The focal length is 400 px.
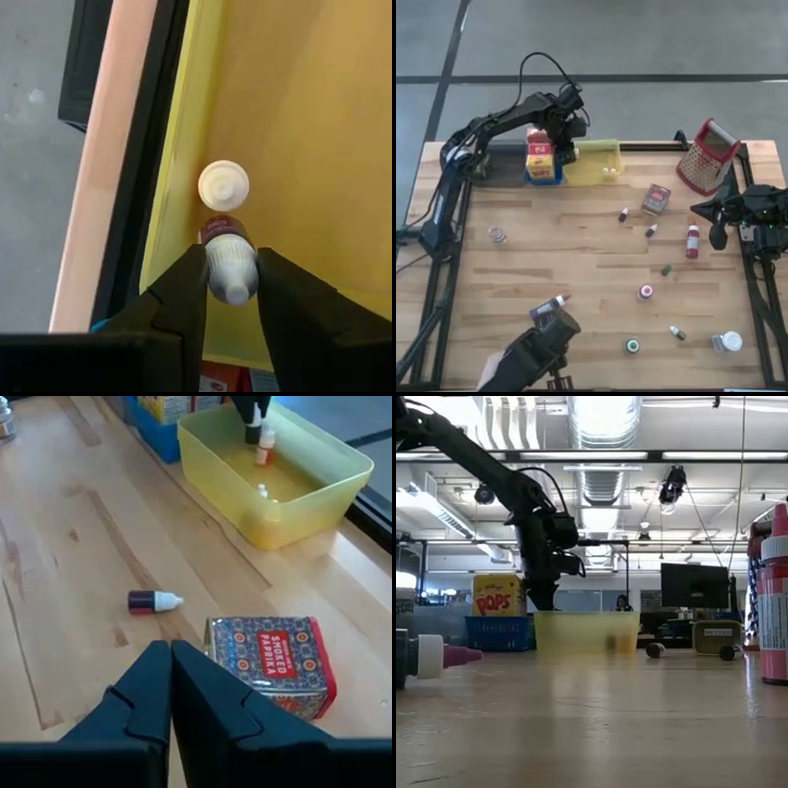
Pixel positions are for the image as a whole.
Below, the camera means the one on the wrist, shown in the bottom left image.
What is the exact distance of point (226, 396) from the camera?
49.5 cm

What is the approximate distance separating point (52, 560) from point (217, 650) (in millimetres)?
208

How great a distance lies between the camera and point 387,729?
1.007 feet

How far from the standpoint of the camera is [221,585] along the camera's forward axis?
38.7cm

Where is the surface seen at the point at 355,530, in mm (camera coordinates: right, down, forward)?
(163, -63, 445)

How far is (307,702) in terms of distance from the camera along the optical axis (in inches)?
10.89

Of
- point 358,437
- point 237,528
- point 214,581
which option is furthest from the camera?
point 358,437

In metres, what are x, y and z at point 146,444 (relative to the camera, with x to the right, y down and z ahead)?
(-0.069, -0.200, 0.542)

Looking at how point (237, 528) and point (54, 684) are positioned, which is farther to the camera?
point (237, 528)

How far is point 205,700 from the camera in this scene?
75 mm

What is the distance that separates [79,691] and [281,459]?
14.47 inches

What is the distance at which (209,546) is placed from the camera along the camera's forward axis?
420 millimetres

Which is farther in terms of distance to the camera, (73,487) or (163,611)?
(73,487)

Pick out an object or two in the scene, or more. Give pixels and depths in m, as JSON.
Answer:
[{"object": "patterned spice tin", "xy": [270, 660], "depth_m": 0.286}]

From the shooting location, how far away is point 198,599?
37.4 centimetres

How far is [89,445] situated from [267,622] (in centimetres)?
37.8

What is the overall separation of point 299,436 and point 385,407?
2.283 m

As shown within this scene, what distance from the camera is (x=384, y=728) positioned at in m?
0.307
